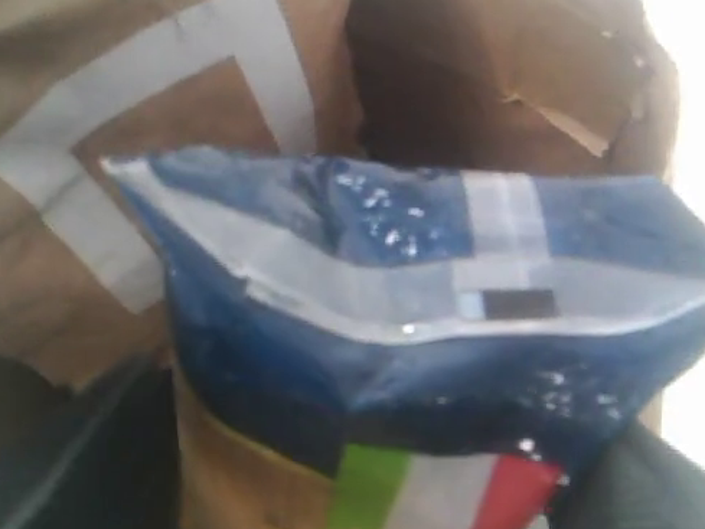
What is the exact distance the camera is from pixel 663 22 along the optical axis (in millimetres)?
471

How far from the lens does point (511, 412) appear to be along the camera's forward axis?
7.4 centimetres

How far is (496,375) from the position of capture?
0.070 metres

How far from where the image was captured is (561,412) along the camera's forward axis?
7.4cm

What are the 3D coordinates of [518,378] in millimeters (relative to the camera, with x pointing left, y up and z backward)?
(-16, -11, -70)

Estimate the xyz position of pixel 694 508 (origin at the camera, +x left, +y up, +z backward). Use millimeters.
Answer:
(-35, -25, -73)

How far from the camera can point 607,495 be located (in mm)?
80

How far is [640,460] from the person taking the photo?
79 millimetres

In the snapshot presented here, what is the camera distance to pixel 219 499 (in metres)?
0.090

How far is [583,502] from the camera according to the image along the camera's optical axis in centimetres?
8.2

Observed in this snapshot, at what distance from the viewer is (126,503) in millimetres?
84

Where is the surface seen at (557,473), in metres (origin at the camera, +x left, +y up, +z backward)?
(-0.024, -0.024, -0.083)
